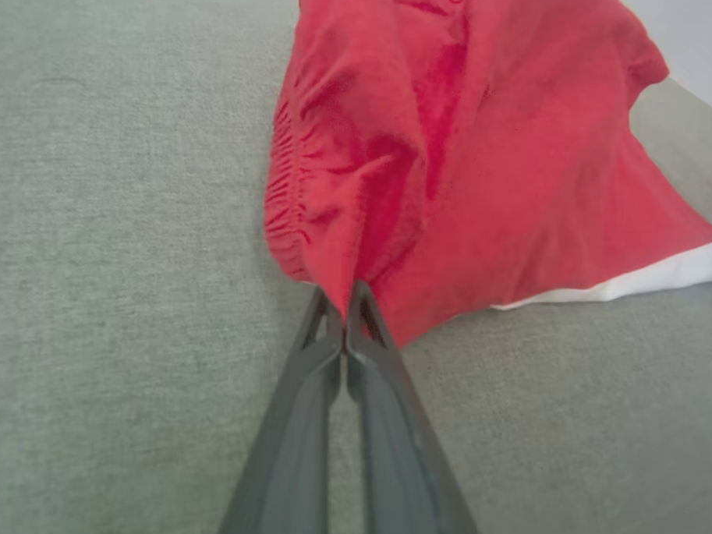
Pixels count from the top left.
Where along the depth axis is the point at x=151, y=129, counting from the camera?
[A] 0.082m
[B] 0.277m
[C] 0.151m
[C]
Where along the depth axis is the point at x=501, y=80, counting from the camera?
[A] 0.042m
[B] 0.065m
[C] 0.099m
[D] 0.151m
[D]
Where along the depth axis is the point at x=660, y=180, counting from the camera?
[A] 0.161m
[B] 0.237m
[B]
Where along the depth axis is the point at x=692, y=137, counting from the camera?
[A] 0.197m
[B] 0.073m
[C] 0.325m
[D] 0.120m
[C]
Where along the depth axis is the point at x=665, y=167, counting from the camera?
[A] 0.126m
[B] 0.268m
[C] 0.569m
[B]
Where along the depth axis is the point at x=26, y=366, counting from the camera?
[A] 0.061m
[B] 0.096m
[C] 0.240m
[D] 0.152m
[B]
